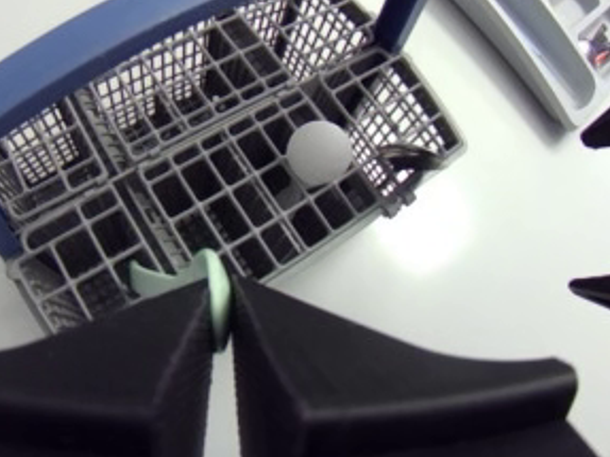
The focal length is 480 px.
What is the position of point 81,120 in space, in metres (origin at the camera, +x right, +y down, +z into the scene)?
(-0.102, -0.049, 0.200)

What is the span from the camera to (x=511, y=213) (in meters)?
0.39

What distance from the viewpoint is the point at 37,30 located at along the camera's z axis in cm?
32.7

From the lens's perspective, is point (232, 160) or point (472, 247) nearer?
point (232, 160)

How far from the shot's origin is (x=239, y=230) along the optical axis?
21.0 centimetres

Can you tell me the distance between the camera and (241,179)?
0.21 m

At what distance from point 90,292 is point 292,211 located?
0.09 m

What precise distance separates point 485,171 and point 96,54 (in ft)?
1.16

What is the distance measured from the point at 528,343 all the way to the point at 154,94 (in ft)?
1.09

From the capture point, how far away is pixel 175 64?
21.7 cm

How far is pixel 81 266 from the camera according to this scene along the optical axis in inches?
7.29

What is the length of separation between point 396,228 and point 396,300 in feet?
0.17

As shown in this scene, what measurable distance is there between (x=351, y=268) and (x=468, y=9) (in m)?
0.29

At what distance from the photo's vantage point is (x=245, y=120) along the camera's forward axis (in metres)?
0.22

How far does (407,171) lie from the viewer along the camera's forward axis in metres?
0.24

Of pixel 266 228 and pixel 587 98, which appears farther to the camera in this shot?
pixel 587 98

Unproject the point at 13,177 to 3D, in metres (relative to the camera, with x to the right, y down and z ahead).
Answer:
(-0.127, -0.020, 0.183)

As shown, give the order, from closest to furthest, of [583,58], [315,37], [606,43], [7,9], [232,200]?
1. [232,200]
2. [315,37]
3. [7,9]
4. [583,58]
5. [606,43]

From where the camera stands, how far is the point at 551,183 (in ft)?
1.33

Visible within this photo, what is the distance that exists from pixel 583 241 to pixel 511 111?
14.0 cm

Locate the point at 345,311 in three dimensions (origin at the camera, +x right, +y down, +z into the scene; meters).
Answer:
(0.028, 0.057, 0.327)

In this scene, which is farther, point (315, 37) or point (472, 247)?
point (472, 247)

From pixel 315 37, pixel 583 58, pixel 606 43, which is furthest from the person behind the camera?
pixel 606 43
